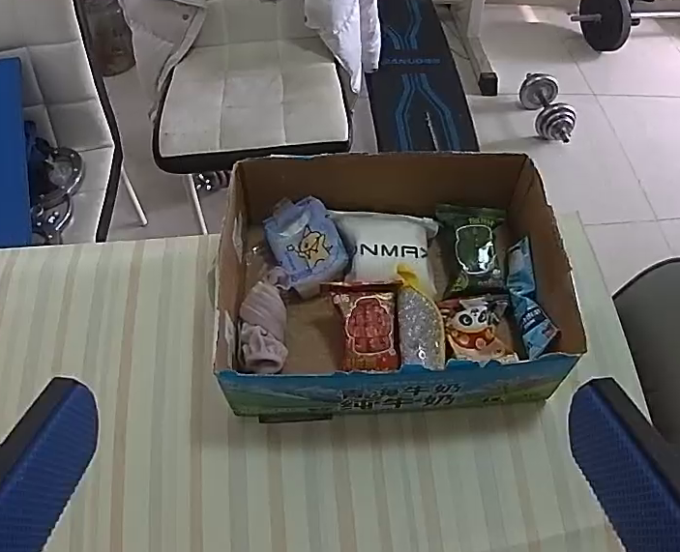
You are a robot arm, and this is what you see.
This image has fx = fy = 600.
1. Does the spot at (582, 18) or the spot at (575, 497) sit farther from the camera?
the spot at (582, 18)
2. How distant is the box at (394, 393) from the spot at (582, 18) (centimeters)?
209 cm
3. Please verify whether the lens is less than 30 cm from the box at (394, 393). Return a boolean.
false
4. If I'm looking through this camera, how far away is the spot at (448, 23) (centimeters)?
209 cm
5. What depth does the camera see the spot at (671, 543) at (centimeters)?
7 cm
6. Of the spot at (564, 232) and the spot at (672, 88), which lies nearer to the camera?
the spot at (564, 232)
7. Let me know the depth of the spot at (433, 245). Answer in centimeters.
69 cm
